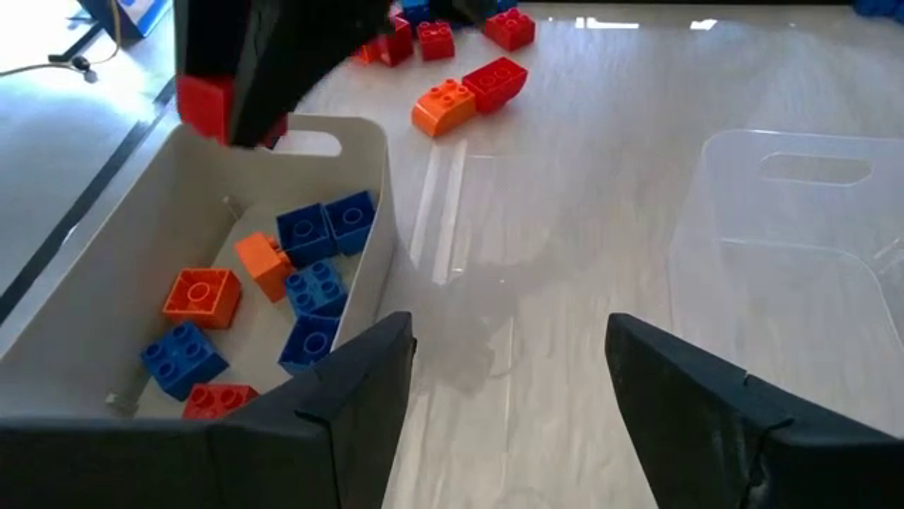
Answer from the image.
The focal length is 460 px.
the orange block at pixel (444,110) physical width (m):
0.035
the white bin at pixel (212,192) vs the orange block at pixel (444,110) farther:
orange block
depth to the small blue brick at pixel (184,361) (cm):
25.5
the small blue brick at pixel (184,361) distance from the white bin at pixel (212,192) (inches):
4.7
